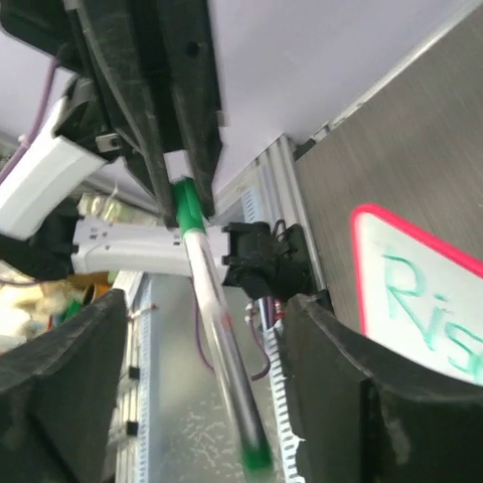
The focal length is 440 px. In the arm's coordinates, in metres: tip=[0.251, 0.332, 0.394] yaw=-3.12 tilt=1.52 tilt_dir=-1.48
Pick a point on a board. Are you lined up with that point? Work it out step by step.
Board: at (450, 314)
Going straight down, the gripper lands at: (223, 306)
Gap right in the image ≈ 0.019 m
Gap up in the image ≈ 0.041 m
Image right, in the arm's axes = (cos(yaw), sin(yaw)) = (cos(-3.12), sin(-3.12)) = (-1.000, -0.022)
Image up, in the arm's axes = (-sin(yaw), cos(yaw)) = (0.022, -1.000)
Move = gap right × image right + gap up × image up = 0.019 × (-1.000, -0.022) + 0.041 × (0.022, -1.000) = (-0.018, -0.041) m
Goal = tip + move = (0.251, 0.332) + (-0.018, -0.041) = (0.233, 0.291) m
Length of the move = √((-0.018)² + (-0.041)²) = 0.045 m
Lined up (within 0.02 m)? 0.045 ≥ 0.02, so no
